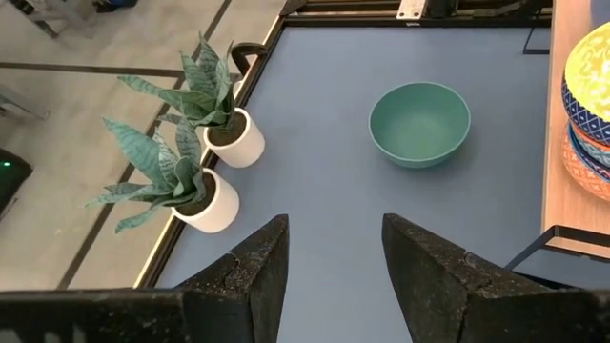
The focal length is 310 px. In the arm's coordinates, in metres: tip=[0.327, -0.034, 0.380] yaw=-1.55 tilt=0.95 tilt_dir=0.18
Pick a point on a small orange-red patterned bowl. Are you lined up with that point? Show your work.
Small orange-red patterned bowl: pixel (589, 180)
Going straight down, the gripper lands at: (377, 337)
Error right in the image ~ 0.200 m
Error up in the image ~ 0.097 m
Image right, in the arm's axes = (cos(yaw), sin(yaw)) = (cos(-1.55), sin(-1.55)) = (0.021, -1.000)
Image up, in the arm's axes = (-sin(yaw), cos(yaw)) = (1.000, 0.021)
Move = error right * image right + error up * image up = 0.200 * (0.021, -1.000) + 0.097 * (1.000, 0.021) = (0.101, -0.198) m
Target = tip + move = (0.327, -0.034) + (0.101, -0.198) = (0.428, -0.232) m
Distance to move = sqrt(0.101**2 + (-0.198)**2) = 0.222 m
Lined up (within 0.02 m)? 0.222 >= 0.02, so no
